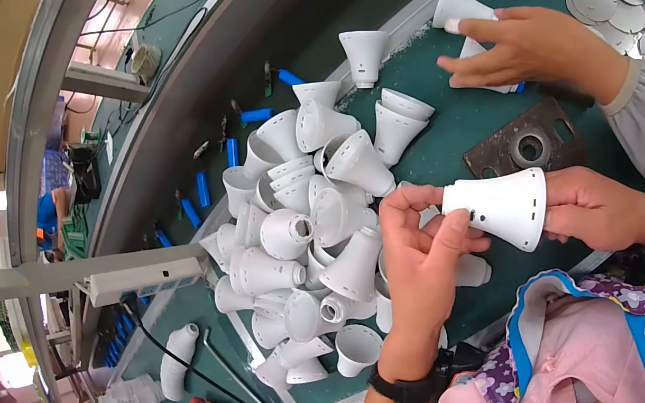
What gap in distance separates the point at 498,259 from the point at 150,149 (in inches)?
26.59

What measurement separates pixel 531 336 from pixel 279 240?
0.296m

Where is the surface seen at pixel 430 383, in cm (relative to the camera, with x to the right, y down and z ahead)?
(9.2, 16.8, 25.2)

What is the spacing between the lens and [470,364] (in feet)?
0.793

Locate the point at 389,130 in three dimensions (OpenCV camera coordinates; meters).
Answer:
(0.075, -0.081, 0.358)

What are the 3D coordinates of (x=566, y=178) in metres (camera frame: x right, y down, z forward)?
(0.165, -0.016, 0.176)

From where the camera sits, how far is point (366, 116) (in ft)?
1.402

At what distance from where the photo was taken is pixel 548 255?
305mm

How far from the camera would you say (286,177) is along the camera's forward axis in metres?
0.420

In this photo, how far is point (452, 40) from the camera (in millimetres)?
355

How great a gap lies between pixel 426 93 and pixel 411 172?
0.338 ft

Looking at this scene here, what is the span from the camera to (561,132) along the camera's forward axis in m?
0.285

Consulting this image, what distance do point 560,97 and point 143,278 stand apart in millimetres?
645

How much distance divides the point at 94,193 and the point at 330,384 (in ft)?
3.633

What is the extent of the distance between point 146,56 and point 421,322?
0.859 metres

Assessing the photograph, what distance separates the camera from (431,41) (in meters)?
0.371

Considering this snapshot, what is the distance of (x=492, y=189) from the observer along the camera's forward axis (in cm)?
21.0

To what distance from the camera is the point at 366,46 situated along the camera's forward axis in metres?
0.369
